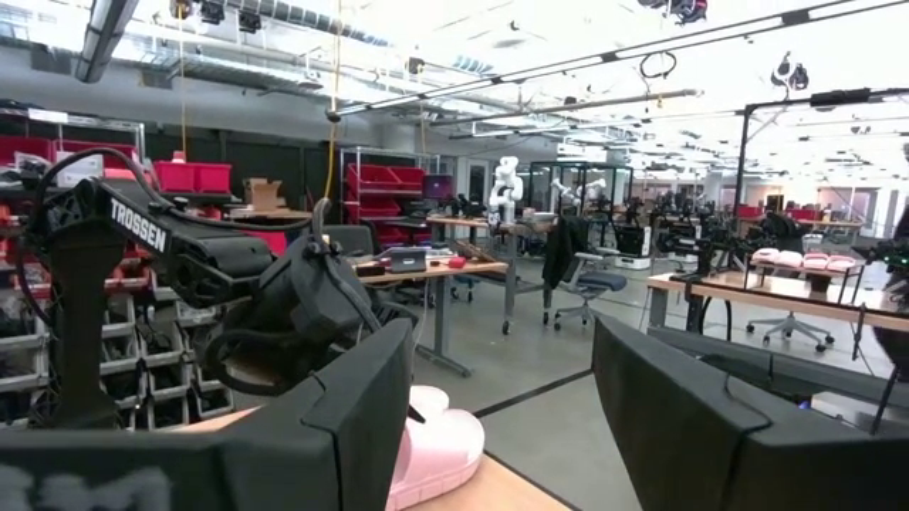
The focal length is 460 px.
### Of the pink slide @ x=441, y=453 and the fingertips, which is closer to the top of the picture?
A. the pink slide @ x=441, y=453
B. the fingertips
B.

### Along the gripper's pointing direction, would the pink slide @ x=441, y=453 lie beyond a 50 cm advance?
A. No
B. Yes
A.

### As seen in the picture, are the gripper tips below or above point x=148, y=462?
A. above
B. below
A.

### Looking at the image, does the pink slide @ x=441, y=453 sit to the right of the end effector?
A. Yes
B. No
B.

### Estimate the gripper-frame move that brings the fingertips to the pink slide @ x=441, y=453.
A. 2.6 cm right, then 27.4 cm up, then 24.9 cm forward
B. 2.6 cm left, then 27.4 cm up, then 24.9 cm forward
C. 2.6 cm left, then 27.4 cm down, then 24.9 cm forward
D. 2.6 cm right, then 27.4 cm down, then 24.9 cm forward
C.

